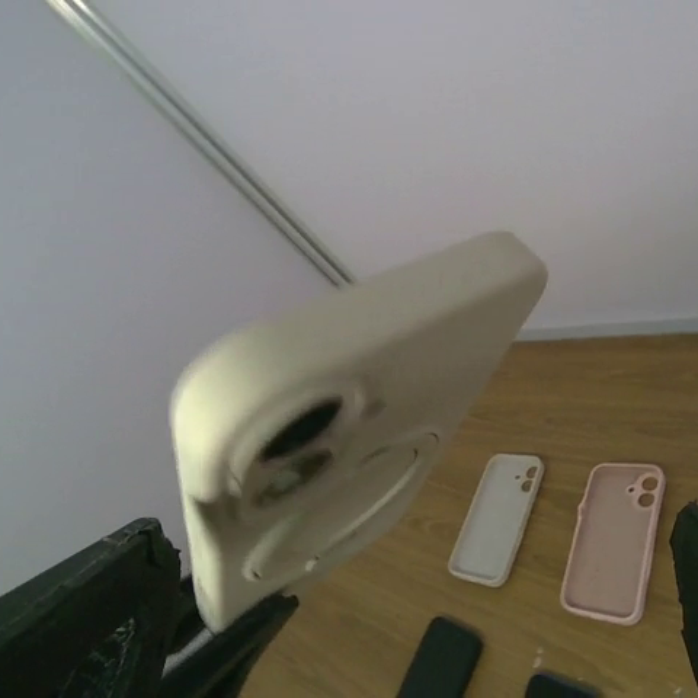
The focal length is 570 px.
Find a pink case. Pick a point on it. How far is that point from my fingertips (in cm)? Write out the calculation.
Where the fingertips would meet: pixel (426, 547), depth ≈ 9.6 cm
Pink case: pixel (604, 588), depth ≈ 51.4 cm
Forward = object depth - fingertip depth = 51.4 - 9.6 = 41.8 cm
Right of the fingertips ≈ 16.3 cm
Down from the fingertips ≈ 18.2 cm
Distance = √(forward² + right² + down²) = √(41.8² + 16.3² + 18.2²) = 48.4 cm
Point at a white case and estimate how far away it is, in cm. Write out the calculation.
Pixel: (500, 508)
Edge pixels: (474, 583), (518, 455)
Apparent size = √((518 - 474)² + (583 - 455)²) = 135 px
Actual size ≈ 15.4 cm
Distance = focal length × actual size / apparent size = 570 × 15.4 / 135 = 65.0 cm
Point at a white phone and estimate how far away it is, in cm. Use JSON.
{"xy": [313, 420], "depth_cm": 8.1}
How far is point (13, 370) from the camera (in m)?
0.657
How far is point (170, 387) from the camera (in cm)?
77.5
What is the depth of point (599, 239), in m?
0.623
